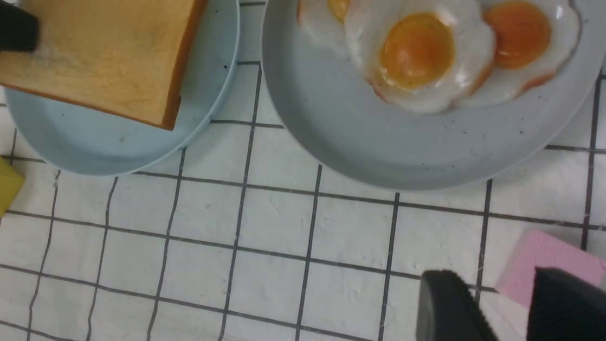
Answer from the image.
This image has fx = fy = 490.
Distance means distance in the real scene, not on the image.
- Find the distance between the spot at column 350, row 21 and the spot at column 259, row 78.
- 69mm
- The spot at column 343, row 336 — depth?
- 281mm
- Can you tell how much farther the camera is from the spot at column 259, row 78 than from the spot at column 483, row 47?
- 57mm
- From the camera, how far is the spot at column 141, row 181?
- 334mm
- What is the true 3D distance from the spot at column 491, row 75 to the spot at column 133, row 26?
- 212mm
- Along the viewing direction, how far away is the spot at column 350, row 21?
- 291mm
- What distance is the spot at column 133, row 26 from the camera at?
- 304mm
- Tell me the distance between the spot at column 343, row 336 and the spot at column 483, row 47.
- 176mm
